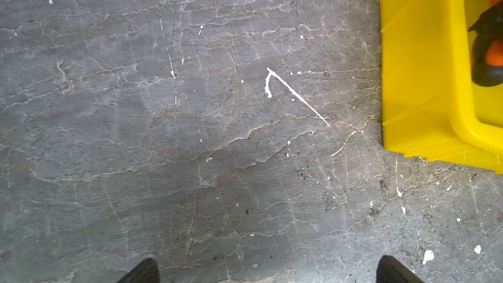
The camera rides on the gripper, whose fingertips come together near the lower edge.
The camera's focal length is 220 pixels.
The screwdriver at pixel (499, 56) lies roughly 21.4 cm from the fingertips.
The estimated depth of the bin at pixel (416, 60) from the camera is 16.7 cm.
To grasp the bin at pixel (416, 60), the jaws have to slide right.
For pointing at the bin at pixel (416, 60), the required shift in the wrist image is up.
